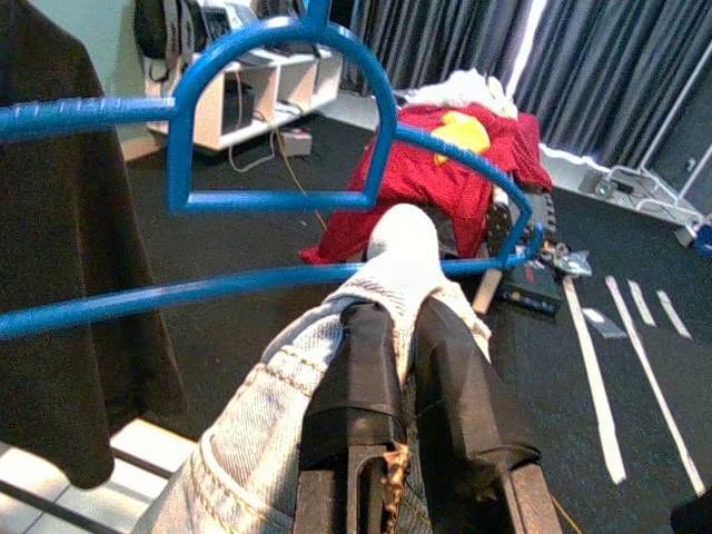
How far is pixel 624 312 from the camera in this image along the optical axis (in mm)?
1615

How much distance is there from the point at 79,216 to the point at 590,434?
115.7 cm

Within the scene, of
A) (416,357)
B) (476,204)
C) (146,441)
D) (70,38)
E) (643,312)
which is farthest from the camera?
(643,312)

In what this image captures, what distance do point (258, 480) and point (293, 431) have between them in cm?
1.4

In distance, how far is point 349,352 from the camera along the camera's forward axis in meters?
0.080

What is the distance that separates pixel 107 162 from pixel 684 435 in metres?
1.420

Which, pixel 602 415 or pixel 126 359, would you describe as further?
pixel 602 415

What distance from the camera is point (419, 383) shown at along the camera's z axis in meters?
0.079

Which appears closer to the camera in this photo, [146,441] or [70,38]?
[70,38]

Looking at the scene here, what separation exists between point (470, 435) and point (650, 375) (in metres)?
1.575

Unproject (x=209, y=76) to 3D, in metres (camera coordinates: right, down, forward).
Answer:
(-0.048, -0.060, 0.148)

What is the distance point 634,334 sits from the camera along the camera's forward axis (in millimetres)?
1510

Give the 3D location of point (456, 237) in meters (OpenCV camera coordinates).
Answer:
(0.250, -0.052, 1.119)

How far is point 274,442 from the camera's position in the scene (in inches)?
3.79

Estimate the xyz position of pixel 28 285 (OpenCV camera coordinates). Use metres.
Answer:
(-0.238, 0.020, 0.329)

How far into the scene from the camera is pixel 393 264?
109 millimetres

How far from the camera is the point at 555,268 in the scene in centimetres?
167.1

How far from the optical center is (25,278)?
1.069 feet

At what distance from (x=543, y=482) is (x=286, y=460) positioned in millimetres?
53

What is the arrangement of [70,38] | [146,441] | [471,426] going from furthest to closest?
[146,441] > [70,38] > [471,426]

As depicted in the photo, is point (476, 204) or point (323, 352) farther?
point (476, 204)

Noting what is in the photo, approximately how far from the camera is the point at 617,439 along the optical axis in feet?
3.572

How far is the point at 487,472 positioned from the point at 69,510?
883mm
